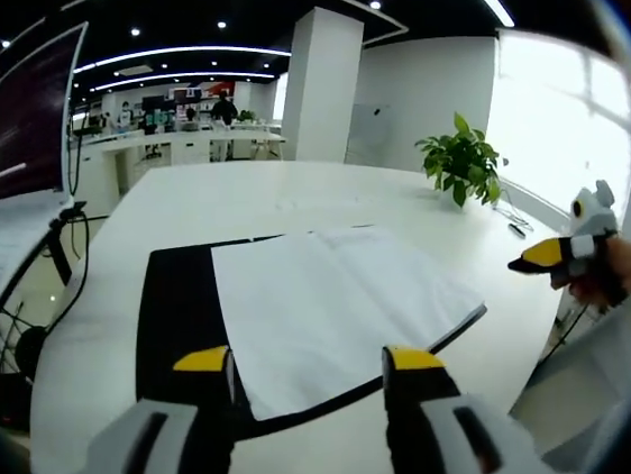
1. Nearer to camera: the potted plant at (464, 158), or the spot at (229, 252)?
the spot at (229, 252)
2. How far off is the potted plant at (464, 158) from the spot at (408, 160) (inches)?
92.9 in
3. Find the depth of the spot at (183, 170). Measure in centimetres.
81.8 cm
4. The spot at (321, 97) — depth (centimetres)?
258.3 cm
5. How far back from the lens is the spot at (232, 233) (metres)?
0.430 m
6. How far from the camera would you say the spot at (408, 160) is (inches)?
114.4 in
